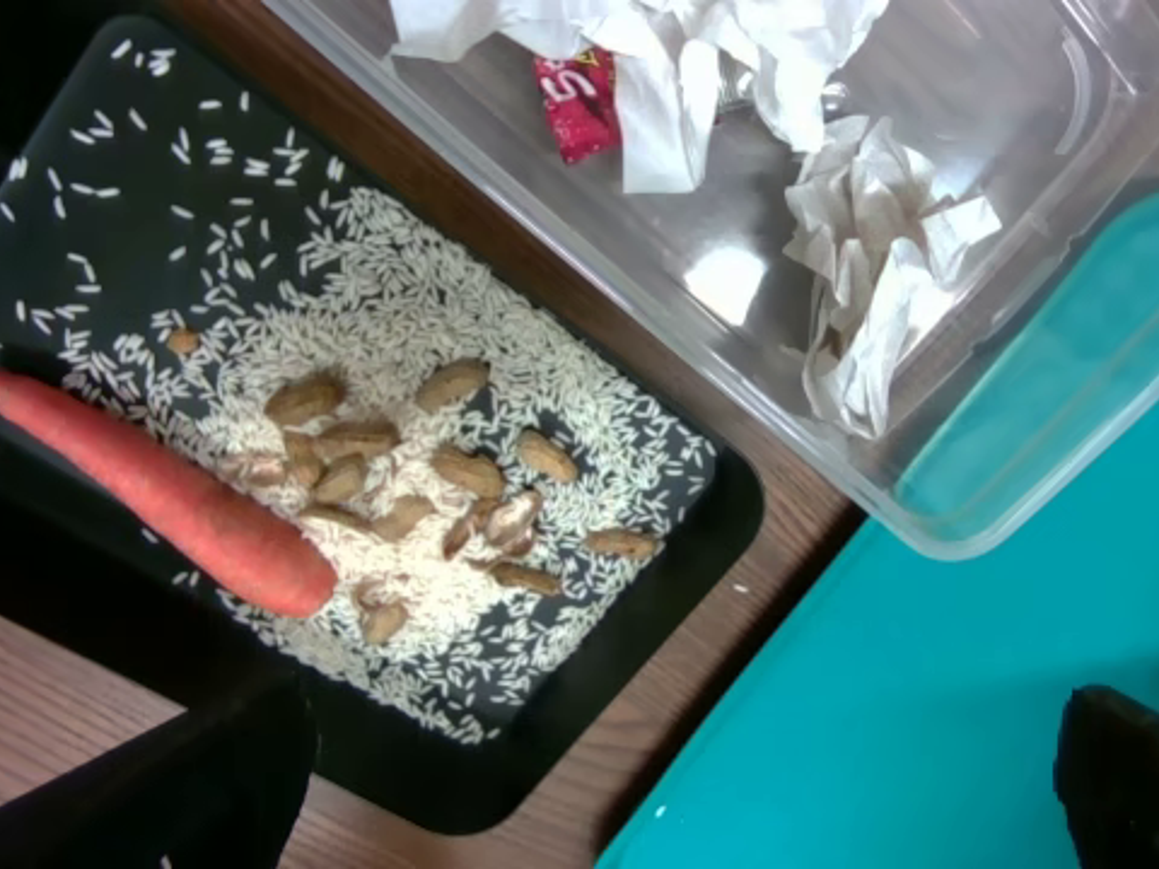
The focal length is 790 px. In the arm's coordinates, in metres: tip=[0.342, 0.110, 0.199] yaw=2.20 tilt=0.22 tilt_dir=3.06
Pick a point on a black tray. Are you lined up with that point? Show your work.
Black tray: pixel (22, 544)
Spot straight below the gripper: (604, 372)
Error right in the picture ≈ -0.203 m
Error up in the picture ≈ -0.055 m
Picture right, in the arm's axes = (cos(yaw), sin(yaw)) = (cos(2.20), sin(2.20)) = (-0.589, 0.808)
Picture up, in the arm's axes = (-sin(yaw), cos(yaw)) = (-0.808, -0.589)
Move = error right × picture right + error up × picture up = -0.203 × (-0.589, 0.808) + (-0.055) × (-0.808, -0.589) = (0.164, -0.132) m
New position = tip + move = (0.342, 0.110) + (0.164, -0.132) = (0.506, -0.022) m
Length of the move = √(0.164² + (-0.132)²) = 0.211 m
Lined up (within 0.02 m)? 0.211 ≥ 0.02, so no
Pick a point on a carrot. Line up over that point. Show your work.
Carrot: pixel (242, 544)
Spot straight below the gripper: (604, 372)
Error right in the picture ≈ -0.127 m
Error up in the picture ≈ -0.054 m
Picture right, in the arm's axes = (cos(yaw), sin(yaw)) = (cos(2.20), sin(2.20)) = (-0.589, 0.808)
Picture up, in the arm's axes = (-sin(yaw), cos(yaw)) = (-0.808, -0.589)
Move = error right × picture right + error up × picture up = -0.127 × (-0.589, 0.808) + (-0.054) × (-0.808, -0.589) = (0.118, -0.071) m
New position = tip + move = (0.342, 0.110) + (0.118, -0.071) = (0.460, 0.039) m
Length of the move = √(0.118² + (-0.071)²) = 0.138 m
Lined up already (within 0.02 m)? 0.138 ≥ 0.02, so no
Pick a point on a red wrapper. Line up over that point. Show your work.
Red wrapper: pixel (575, 80)
Spot straight below the gripper: (604, 372)
Error right in the picture ≈ -0.008 m
Error up in the picture ≈ 0.093 m
Picture right, in the arm's axes = (cos(yaw), sin(yaw)) = (cos(2.20), sin(2.20)) = (-0.589, 0.808)
Picture up, in the arm's axes = (-sin(yaw), cos(yaw)) = (-0.808, -0.589)
Move = error right × picture right + error up × picture up = -0.008 × (-0.589, 0.808) + 0.093 × (-0.808, -0.589) = (-0.070, -0.061) m
New position = tip + move = (0.342, 0.110) + (-0.070, -0.061) = (0.272, 0.049) m
Length of the move = √((-0.070)² + (-0.061)²) = 0.093 m
Lined up already (within 0.02 m)? 0.093 ≥ 0.02, so no
